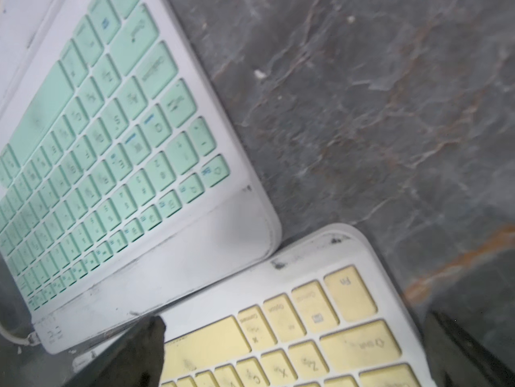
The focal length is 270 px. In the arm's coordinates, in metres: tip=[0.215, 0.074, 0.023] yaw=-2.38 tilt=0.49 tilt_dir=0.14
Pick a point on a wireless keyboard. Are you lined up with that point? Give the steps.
Wireless keyboard: at (296, 340)
Where the gripper would land: (313, 301)
Offset right in the picture ≈ -0.007 m
Offset up in the picture ≈ -0.019 m
Picture right, in the arm's axes = (cos(yaw), sin(yaw)) = (cos(-2.38), sin(-2.38)) = (-0.724, -0.690)
Picture up, in the arm's axes = (-sin(yaw), cos(yaw)) = (0.690, -0.724)
Move = offset right × picture right + offset up × picture up = -0.007 × (-0.724, -0.690) + (-0.019) × (0.690, -0.724) = (-0.008, 0.019) m
New position = tip + move = (0.215, 0.074) + (-0.008, 0.019) = (0.207, 0.093) m
Distance to move = √((-0.008)² + 0.019²) = 0.021 m
Lined up (within 0.02 m)? 0.021 ≥ 0.02, so no
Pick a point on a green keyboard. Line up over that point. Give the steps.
Green keyboard: at (111, 155)
Where the gripper would land: (313, 301)
Offset right in the picture ≈ -0.112 m
Offset up in the picture ≈ 0.050 m
Picture right, in the arm's axes = (cos(yaw), sin(yaw)) = (cos(-2.38), sin(-2.38)) = (-0.724, -0.690)
Picture up, in the arm's axes = (-sin(yaw), cos(yaw)) = (0.690, -0.724)
Move = offset right × picture right + offset up × picture up = -0.112 × (-0.724, -0.690) + 0.050 × (0.690, -0.724) = (0.116, 0.041) m
New position = tip + move = (0.215, 0.074) + (0.116, 0.041) = (0.331, 0.115) m
Distance to move = √(0.116² + 0.041²) = 0.123 m
Lined up already (within 0.02 m)? 0.123 ≥ 0.02, so no
